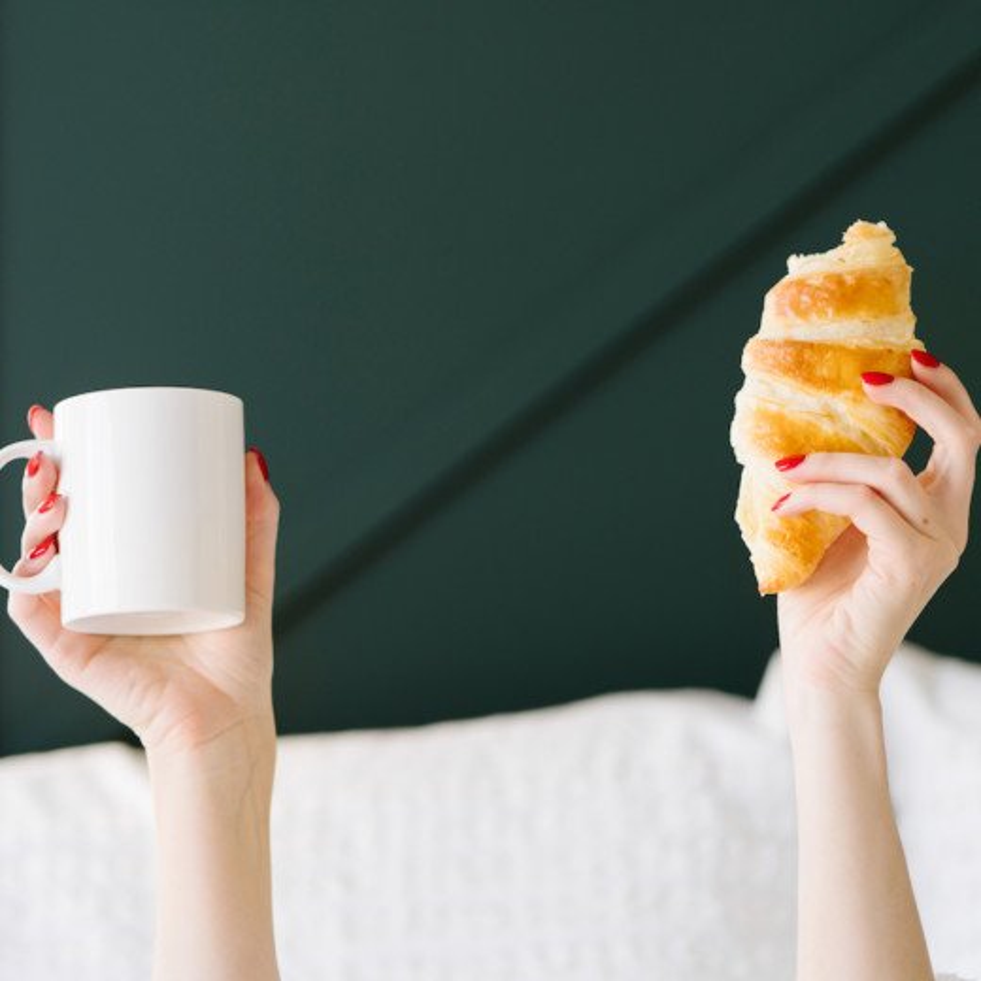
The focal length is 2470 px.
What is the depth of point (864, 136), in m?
1.376
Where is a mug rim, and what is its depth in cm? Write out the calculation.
Position in the image: (146, 391)
Edge pixels: (55, 402), (240, 397)
Size in pixels = √((240 − 55)² + (402 − 397)²) = 185 px
Real size ≈ 7.9 cm
Depth = focal length × real size / size in pixels = 2470 × 7.9 / 185 = 105.5 cm
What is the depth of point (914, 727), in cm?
122.2
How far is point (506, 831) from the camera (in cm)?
124.4
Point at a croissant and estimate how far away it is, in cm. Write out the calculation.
Position in the image: (817, 391)
Edge pixels: (761, 595), (866, 221)
Size in pixels = √((866 − 761)² + (595 − 221)²) = 388 px
Real size ≈ 15.8 cm
Depth = focal length × real size / size in pixels = 2470 × 15.8 / 388 = 100.6 cm
